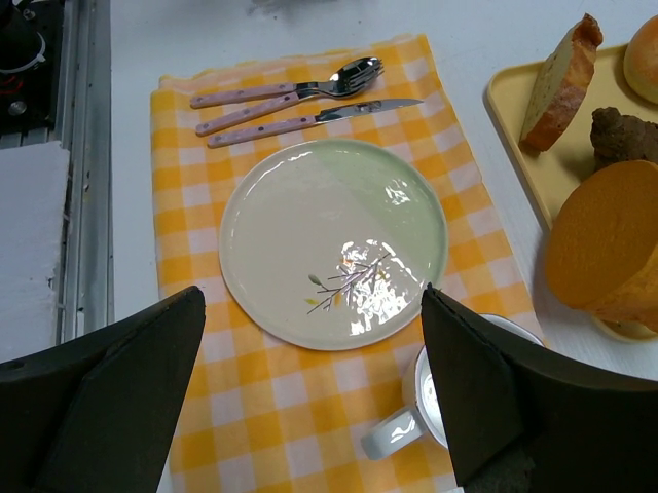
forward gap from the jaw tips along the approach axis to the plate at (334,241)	6.4 inches
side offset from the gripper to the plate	right 0.4 inches
